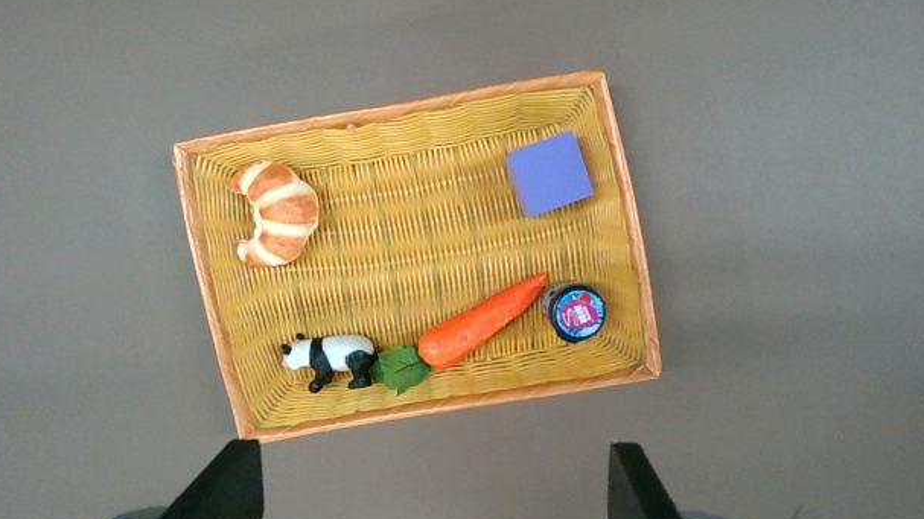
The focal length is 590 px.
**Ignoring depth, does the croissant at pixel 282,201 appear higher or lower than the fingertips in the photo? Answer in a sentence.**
In the photo, the croissant at pixel 282,201 appears higher than the fingertips.

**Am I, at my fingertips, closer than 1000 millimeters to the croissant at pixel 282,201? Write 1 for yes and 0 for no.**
1

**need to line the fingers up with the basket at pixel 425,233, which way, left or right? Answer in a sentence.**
The lateral correction needed for the basket at pixel 425,233 is to the left.

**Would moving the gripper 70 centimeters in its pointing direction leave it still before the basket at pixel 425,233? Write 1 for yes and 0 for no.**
0

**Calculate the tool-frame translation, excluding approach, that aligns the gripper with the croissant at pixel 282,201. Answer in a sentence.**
It's 164 millimeters left and 77 millimeters up in the gripper's frame.

